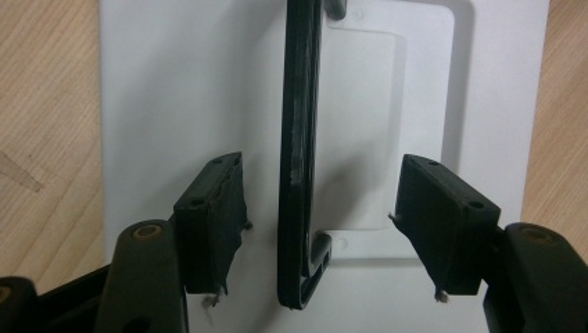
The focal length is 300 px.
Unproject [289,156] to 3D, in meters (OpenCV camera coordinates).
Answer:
(-0.001, -0.003, 0.074)

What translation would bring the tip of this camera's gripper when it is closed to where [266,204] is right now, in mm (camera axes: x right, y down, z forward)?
(-20, 7, 3)

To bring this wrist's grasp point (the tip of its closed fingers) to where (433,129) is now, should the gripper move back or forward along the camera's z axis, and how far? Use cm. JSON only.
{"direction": "forward", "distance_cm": 1.9}

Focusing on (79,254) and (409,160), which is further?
(79,254)

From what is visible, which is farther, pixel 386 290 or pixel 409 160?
pixel 386 290

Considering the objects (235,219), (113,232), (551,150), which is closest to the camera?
(235,219)

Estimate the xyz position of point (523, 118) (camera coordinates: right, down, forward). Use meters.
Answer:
(0.100, -0.021, 0.130)

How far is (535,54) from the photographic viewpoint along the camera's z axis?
0.128 m

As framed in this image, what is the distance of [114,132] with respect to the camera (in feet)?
0.408

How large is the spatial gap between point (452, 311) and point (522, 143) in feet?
0.259

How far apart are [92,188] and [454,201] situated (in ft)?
0.491

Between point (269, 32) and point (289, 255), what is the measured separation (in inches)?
3.55

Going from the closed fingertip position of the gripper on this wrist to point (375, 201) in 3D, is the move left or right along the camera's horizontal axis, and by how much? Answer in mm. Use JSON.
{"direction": "right", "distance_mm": 26}

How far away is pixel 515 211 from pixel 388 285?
0.204ft

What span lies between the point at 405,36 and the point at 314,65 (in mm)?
81

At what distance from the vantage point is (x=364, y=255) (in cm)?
13.5

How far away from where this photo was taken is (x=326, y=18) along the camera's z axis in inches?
4.81

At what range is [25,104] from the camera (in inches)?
5.25

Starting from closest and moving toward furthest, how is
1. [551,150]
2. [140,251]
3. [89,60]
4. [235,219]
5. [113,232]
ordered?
[140,251] → [235,219] → [113,232] → [89,60] → [551,150]

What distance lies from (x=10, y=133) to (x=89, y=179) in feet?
0.126

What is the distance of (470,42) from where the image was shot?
0.414 ft

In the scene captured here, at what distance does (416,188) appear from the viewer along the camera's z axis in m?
0.089

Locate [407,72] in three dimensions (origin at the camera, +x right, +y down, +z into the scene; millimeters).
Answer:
(48, -40, 128)

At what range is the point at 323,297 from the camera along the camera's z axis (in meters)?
0.135

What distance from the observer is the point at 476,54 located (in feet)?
0.415

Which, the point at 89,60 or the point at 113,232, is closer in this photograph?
the point at 113,232

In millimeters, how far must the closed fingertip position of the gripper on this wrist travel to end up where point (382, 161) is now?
35
